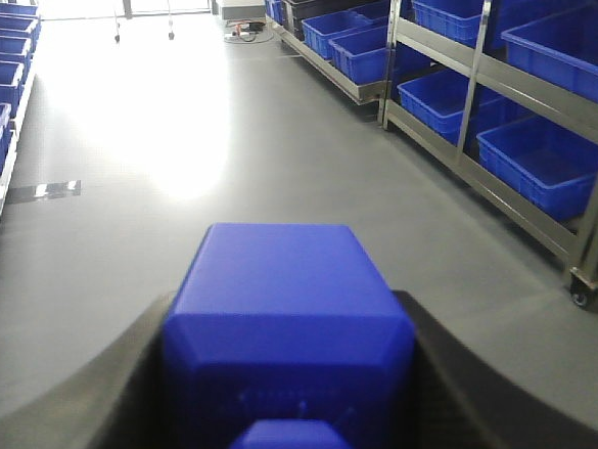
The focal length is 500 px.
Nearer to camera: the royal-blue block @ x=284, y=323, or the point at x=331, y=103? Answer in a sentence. The royal-blue block @ x=284, y=323 is nearer.
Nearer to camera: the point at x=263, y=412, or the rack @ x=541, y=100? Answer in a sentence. The point at x=263, y=412 is nearer.
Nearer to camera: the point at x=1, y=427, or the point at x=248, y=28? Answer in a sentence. The point at x=1, y=427 is nearer.
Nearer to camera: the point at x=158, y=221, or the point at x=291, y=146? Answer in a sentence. The point at x=158, y=221 is nearer.
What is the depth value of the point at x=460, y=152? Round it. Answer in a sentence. I'd say 2.1 meters.
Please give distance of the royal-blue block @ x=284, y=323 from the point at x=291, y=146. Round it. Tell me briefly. roughly 2.4 meters
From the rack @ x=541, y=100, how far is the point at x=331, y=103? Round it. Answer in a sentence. It's about 1.5 meters.
